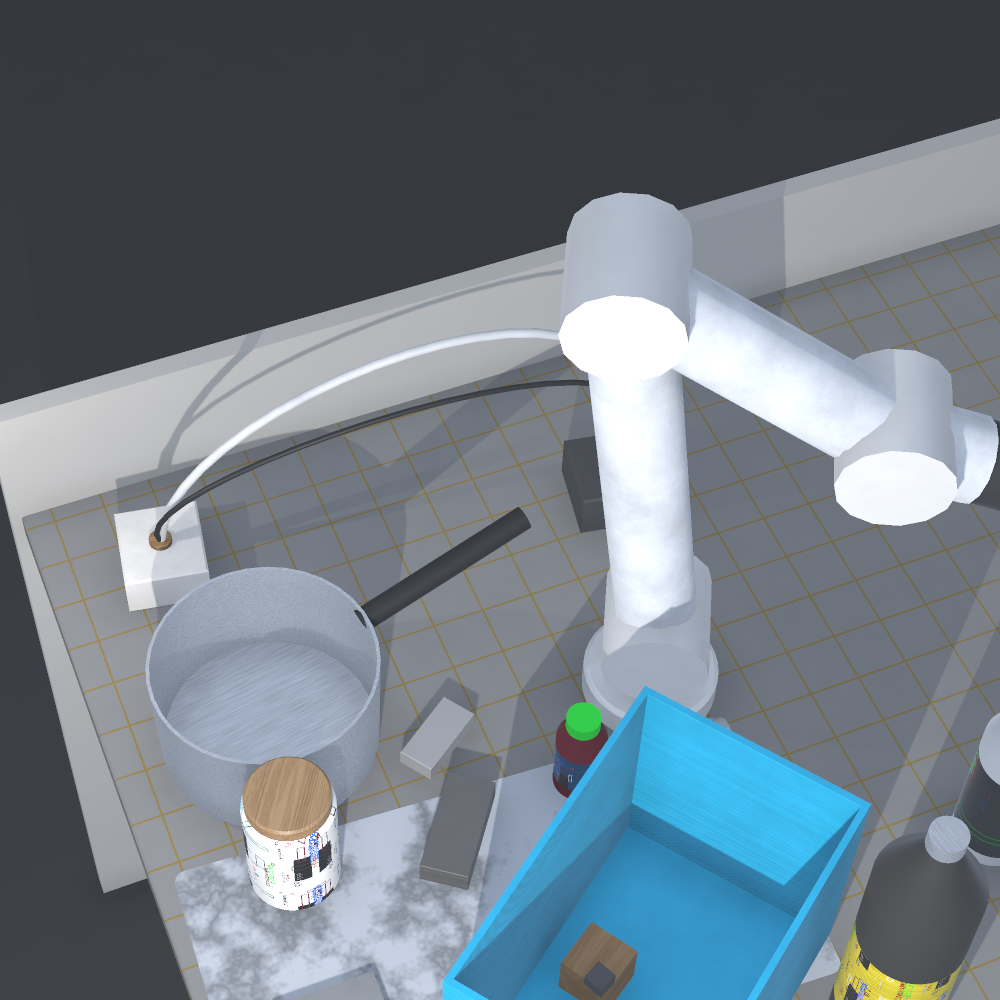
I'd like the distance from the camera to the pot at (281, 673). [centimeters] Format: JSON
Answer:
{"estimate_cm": 205}
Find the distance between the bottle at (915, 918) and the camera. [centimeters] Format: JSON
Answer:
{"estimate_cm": 165}
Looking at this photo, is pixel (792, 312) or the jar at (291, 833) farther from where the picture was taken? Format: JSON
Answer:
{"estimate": "pixel (792, 312)"}
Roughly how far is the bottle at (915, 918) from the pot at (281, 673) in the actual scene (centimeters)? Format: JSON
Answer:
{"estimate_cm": 66}
